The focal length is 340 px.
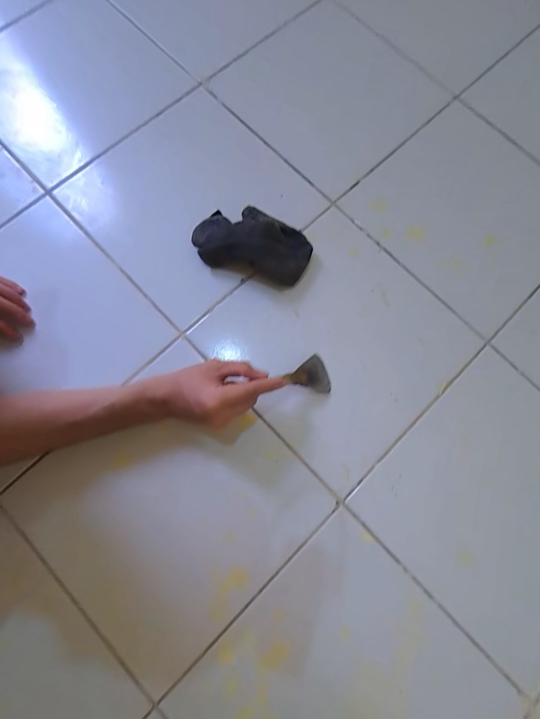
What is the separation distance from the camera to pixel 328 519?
410 mm

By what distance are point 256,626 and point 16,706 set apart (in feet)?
0.912

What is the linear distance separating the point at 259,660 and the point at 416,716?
0.180 metres

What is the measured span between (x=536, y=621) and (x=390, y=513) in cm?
20.4

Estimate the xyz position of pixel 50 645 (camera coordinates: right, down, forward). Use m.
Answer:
(-0.248, 0.324, 0.386)

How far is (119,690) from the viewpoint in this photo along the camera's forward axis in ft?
1.253

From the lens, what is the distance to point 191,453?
42.1cm

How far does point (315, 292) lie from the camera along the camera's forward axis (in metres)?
0.476

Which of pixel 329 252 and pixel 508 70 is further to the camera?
pixel 508 70

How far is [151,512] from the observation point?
1.321 ft

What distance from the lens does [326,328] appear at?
18.28 inches

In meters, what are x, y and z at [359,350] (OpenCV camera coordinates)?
(0.121, -0.013, 0.463)

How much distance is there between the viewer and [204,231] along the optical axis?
1.509ft

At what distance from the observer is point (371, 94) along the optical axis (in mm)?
667

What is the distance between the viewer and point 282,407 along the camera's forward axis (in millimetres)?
443

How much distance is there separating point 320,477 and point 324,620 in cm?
15.7

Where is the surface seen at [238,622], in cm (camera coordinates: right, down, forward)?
(-3.5, 30.0, 38.8)

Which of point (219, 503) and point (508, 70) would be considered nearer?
point (219, 503)

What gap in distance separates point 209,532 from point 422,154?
2.030 feet

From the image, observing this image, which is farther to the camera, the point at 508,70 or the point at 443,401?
the point at 508,70

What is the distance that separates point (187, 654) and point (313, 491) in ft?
0.727
